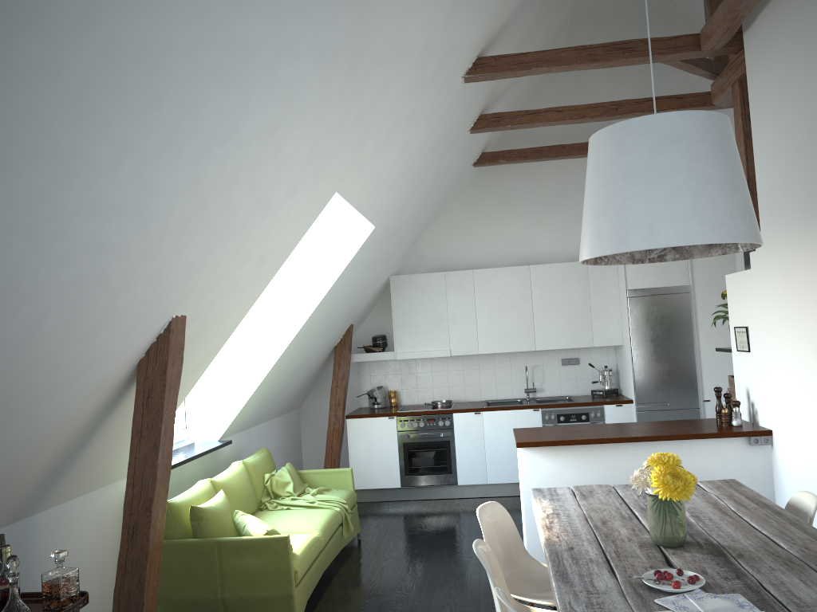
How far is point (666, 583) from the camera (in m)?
2.41
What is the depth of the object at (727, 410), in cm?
499.1
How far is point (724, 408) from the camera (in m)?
5.04
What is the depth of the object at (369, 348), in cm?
792.0
